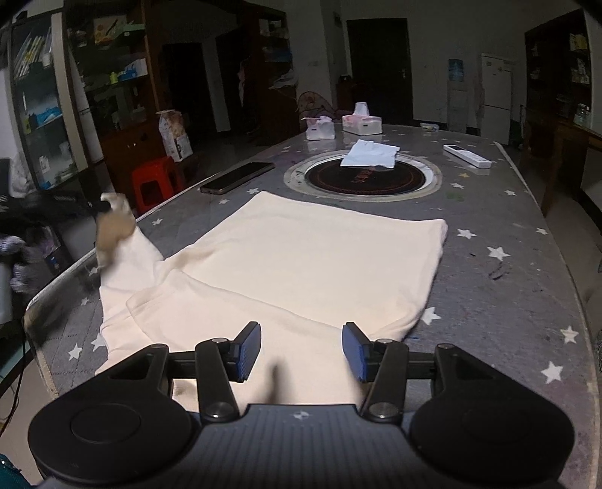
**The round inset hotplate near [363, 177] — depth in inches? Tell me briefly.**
I'd say 20 inches.

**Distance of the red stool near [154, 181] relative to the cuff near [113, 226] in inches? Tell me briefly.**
About 69 inches, straight-line.

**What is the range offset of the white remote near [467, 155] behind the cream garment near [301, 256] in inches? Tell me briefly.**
Close to 10 inches.

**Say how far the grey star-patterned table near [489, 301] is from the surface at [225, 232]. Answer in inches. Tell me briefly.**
It's about 12 inches.

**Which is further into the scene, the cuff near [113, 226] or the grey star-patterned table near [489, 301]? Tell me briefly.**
That would be the cuff.

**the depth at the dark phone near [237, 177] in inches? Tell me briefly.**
21 inches from the camera.

